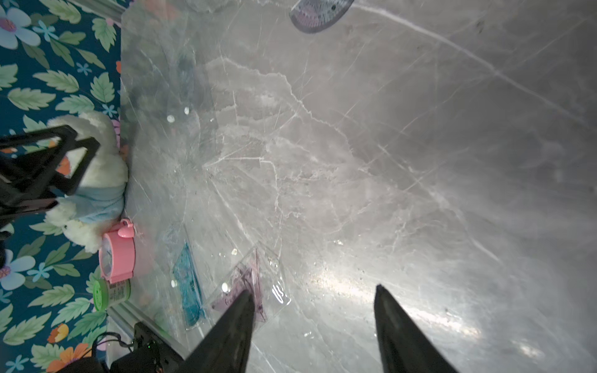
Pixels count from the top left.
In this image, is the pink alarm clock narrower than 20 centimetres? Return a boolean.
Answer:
True
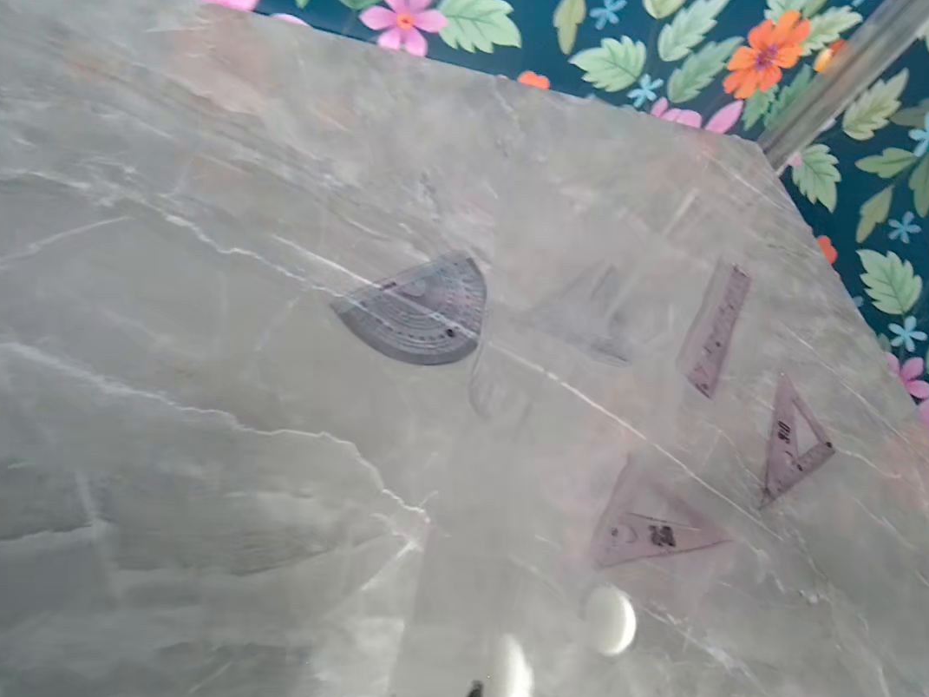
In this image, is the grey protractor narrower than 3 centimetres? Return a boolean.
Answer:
False
